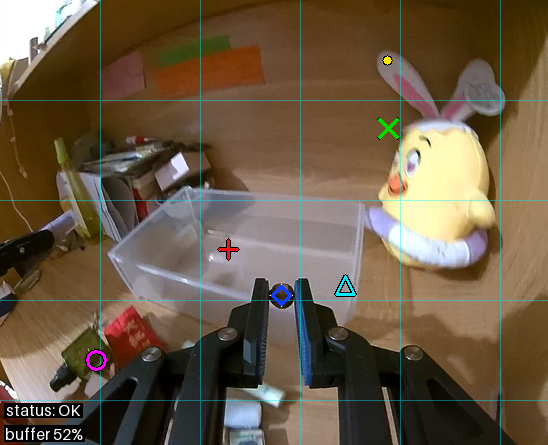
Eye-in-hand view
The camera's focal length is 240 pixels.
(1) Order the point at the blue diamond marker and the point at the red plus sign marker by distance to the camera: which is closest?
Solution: the point at the blue diamond marker
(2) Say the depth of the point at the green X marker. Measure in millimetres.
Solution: approx. 312 mm
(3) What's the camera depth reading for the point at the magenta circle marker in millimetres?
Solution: approx. 172 mm
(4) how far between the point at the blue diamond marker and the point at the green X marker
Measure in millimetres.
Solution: approx. 307 mm
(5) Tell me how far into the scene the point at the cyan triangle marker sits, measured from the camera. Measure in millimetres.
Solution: approx. 269 mm
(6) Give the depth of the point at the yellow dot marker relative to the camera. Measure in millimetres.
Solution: approx. 243 mm
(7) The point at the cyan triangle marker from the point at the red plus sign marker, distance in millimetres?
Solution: approx. 171 mm
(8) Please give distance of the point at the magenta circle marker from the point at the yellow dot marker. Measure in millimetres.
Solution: approx. 488 mm
